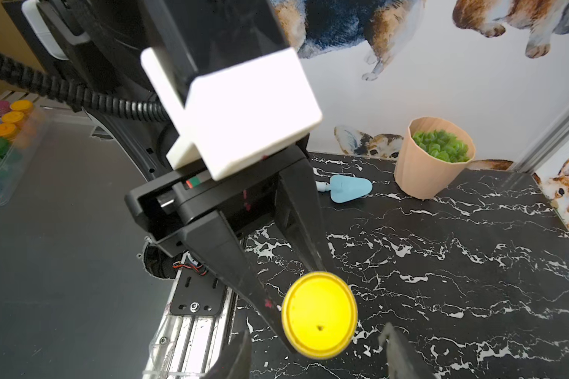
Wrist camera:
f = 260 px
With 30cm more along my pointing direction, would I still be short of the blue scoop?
yes

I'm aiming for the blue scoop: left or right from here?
right

